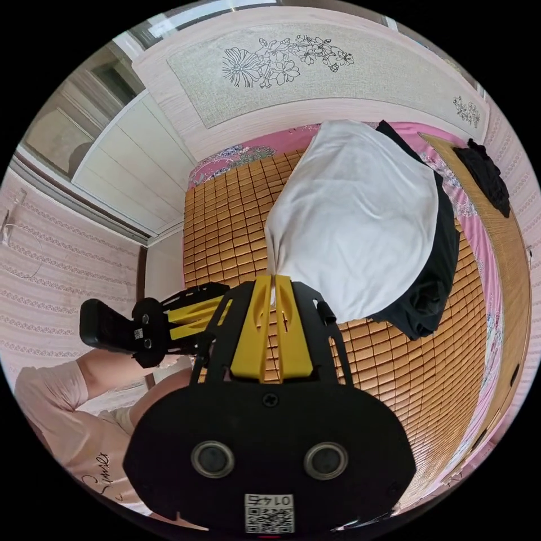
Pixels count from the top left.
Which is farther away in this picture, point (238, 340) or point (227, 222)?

Point (227, 222)

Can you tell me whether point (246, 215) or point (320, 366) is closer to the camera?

Point (320, 366)

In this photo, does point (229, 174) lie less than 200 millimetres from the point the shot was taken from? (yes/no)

No

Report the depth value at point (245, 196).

About 438 millimetres

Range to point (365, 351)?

About 307 millimetres

